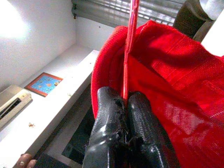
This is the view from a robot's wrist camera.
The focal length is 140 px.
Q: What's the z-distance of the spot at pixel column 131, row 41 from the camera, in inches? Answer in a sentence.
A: The depth of the spot at pixel column 131, row 41 is 3.8 inches.
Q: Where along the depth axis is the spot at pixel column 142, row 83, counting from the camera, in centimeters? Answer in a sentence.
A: The camera sees the spot at pixel column 142, row 83 at a depth of 12.8 centimeters.
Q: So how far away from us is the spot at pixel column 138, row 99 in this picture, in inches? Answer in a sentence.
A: The distance from the camera to the spot at pixel column 138, row 99 is 3.0 inches.
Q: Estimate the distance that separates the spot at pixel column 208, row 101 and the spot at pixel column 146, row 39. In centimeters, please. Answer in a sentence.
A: The segment joining the spot at pixel column 208, row 101 and the spot at pixel column 146, row 39 has a length of 8.8 centimeters.
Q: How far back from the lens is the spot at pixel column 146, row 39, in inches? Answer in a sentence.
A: The spot at pixel column 146, row 39 has a depth from the camera of 4.9 inches.
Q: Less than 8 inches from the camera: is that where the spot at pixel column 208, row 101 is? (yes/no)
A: yes
